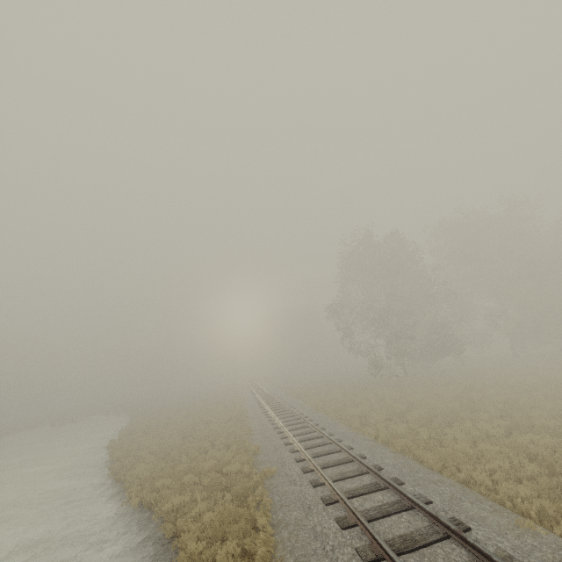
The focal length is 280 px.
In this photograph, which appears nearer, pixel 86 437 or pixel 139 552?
pixel 139 552

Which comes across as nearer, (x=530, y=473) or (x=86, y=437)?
(x=530, y=473)

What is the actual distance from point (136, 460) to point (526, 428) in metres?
20.4

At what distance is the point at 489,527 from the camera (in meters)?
6.26

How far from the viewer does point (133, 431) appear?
2414 centimetres

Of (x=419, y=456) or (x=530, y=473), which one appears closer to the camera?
(x=530, y=473)

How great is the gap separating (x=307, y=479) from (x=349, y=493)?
197 centimetres

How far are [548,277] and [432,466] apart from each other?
3042cm

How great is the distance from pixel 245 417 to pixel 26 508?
42.7 ft

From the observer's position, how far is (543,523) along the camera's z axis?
6699 millimetres

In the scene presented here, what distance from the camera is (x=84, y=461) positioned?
786 inches

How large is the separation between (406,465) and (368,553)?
16.5ft

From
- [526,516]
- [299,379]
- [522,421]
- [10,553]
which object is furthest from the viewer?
[299,379]

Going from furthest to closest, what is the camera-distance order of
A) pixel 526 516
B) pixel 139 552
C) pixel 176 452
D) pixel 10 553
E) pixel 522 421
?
pixel 176 452, pixel 522 421, pixel 10 553, pixel 139 552, pixel 526 516

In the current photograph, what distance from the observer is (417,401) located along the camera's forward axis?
1927 centimetres

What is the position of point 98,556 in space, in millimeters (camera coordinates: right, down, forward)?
(-5613, 8480, 8656)

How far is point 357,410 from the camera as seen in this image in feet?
65.2

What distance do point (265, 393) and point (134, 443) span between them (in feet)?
58.6

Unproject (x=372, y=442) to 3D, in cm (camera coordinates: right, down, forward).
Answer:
(424, 745, 1298)

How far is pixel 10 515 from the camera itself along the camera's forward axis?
42.8 ft
